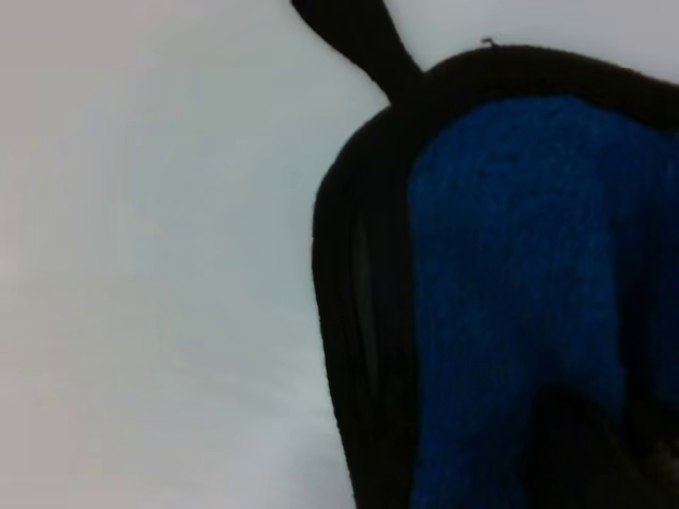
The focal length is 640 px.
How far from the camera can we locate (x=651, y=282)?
0.413ft

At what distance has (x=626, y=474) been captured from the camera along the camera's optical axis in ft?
0.307

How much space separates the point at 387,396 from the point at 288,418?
26 millimetres

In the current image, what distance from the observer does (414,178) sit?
0.433ft

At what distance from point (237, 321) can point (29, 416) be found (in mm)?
51

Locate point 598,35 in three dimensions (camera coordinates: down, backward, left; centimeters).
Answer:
(-4.8, -14.0, -5.7)

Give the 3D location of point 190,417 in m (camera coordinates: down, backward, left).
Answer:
(0.035, -0.143, 0.032)

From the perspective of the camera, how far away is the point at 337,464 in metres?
0.141

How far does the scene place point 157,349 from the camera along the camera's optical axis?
5.65 inches

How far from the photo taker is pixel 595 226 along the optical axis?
0.414ft

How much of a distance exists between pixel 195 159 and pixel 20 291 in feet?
0.161

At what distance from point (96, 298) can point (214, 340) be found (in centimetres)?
2.8

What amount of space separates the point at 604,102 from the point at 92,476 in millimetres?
136

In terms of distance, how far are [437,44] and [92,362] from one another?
0.103 metres

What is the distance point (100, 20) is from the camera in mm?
146

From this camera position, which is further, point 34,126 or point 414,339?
point 34,126

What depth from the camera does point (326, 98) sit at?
0.466 feet

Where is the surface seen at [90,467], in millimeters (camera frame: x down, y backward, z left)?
(46, -145, 54)

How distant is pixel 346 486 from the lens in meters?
0.141
